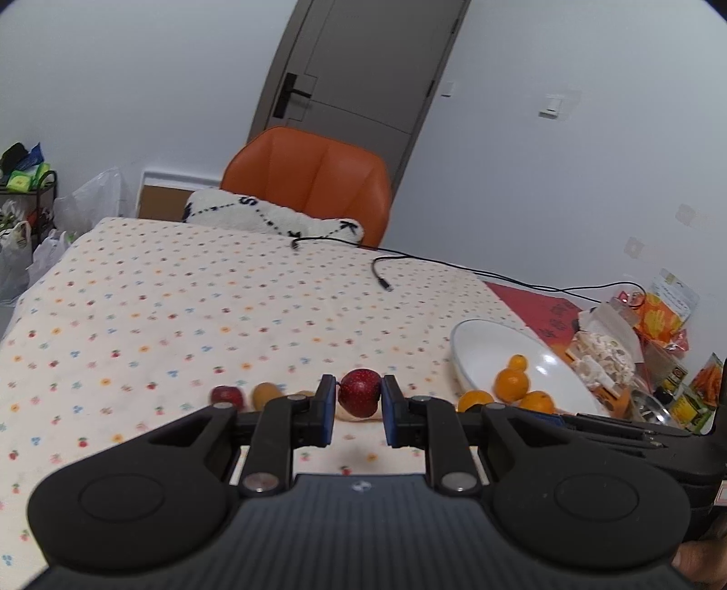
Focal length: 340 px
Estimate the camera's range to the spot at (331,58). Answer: roughly 130.7 cm
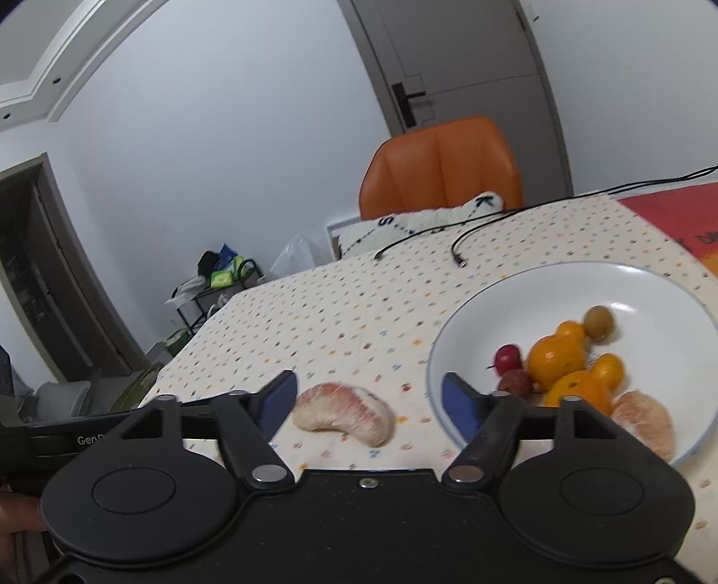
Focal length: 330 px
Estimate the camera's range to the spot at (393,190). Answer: roughly 91.5 cm
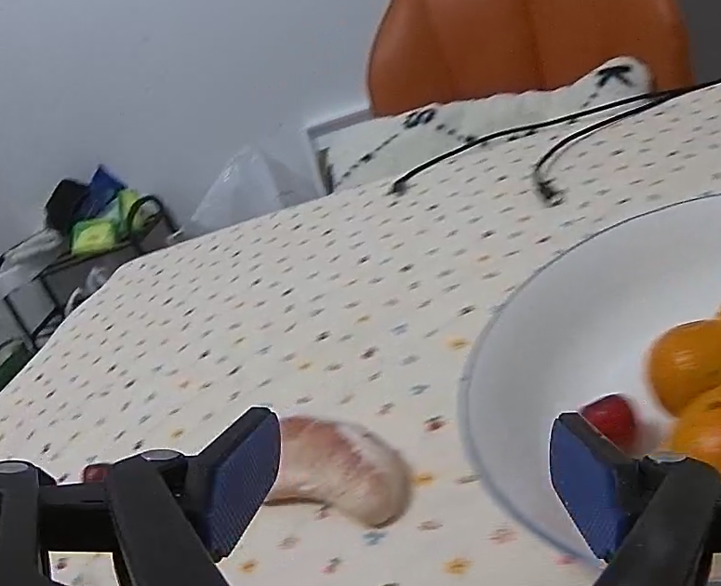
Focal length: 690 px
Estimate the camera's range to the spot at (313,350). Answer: roughly 38.8 cm
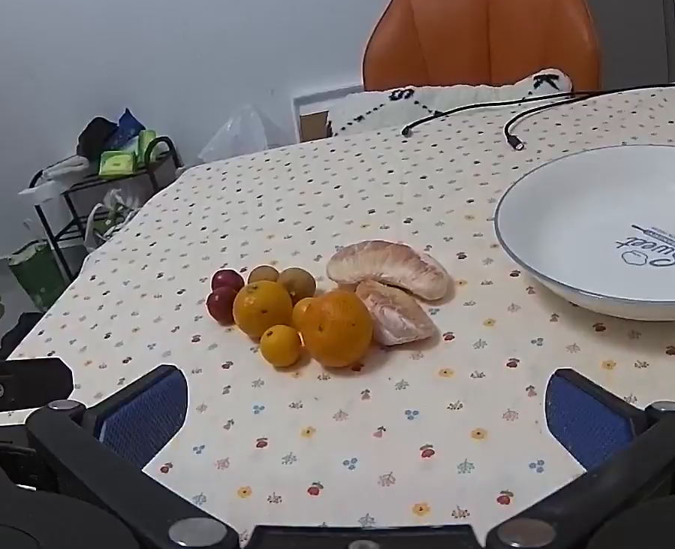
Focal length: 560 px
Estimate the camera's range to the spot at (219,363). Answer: roughly 35.3 cm
